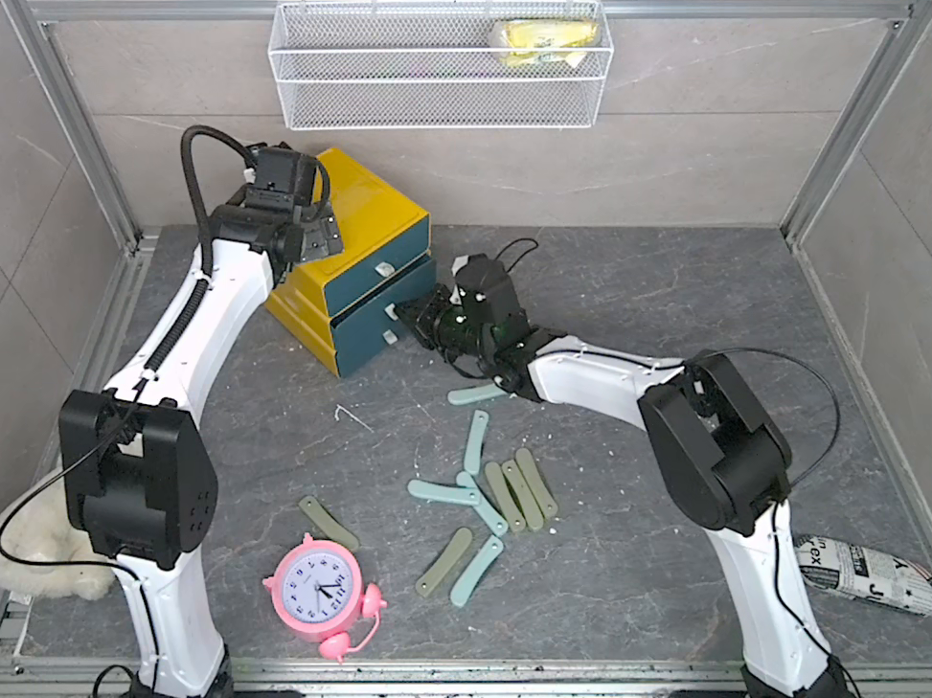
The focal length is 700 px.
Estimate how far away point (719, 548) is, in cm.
61.0
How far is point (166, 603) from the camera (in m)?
0.565
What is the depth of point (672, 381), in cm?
60.9
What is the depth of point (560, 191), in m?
1.207
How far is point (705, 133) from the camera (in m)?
1.107
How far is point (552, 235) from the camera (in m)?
1.232
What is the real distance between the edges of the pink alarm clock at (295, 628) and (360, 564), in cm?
9.9
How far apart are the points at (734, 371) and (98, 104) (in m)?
0.975
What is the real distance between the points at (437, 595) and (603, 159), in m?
0.717
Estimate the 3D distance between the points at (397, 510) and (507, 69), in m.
0.593
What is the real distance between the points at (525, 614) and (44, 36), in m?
0.979
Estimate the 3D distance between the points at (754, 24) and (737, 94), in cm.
11.4
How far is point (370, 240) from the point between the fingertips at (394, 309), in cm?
12.0
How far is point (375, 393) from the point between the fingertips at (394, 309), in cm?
13.3
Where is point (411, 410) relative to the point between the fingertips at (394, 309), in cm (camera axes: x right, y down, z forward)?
2.4, 14.6, 2.5
